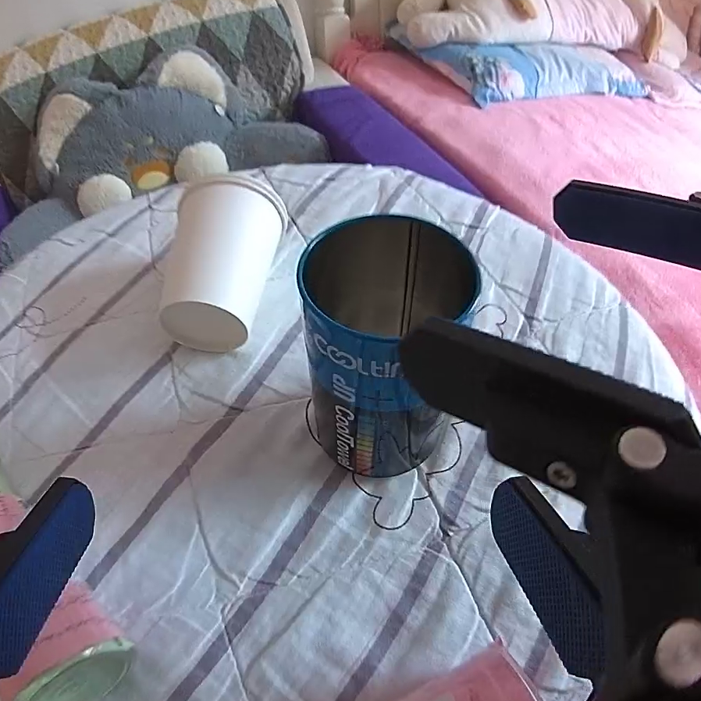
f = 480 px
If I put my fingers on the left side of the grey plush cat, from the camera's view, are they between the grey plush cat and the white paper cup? no
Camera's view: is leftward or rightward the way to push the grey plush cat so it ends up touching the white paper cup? rightward
